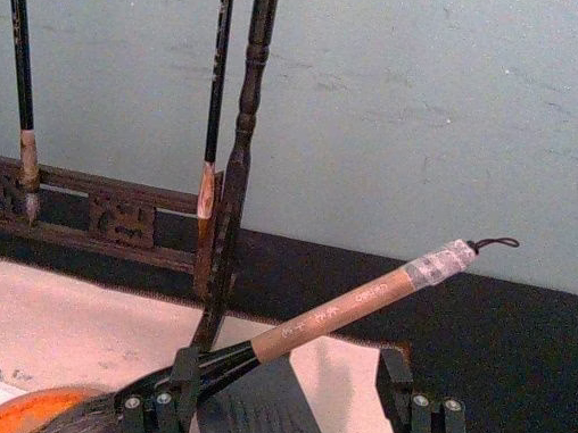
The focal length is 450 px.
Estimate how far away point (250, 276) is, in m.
0.412
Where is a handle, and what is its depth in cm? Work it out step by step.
Location: (444, 263)
Opposite edges: (256, 353), (472, 249)
Apparent span = √((472 - 256)² + (353 - 249)²) = 240 px
Real span ≈ 11.2 cm
Distance = focal length · real span / apparent span = 450 · 11.2 / 240 = 21.0 cm
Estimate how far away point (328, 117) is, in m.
0.438
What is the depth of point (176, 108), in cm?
45.6
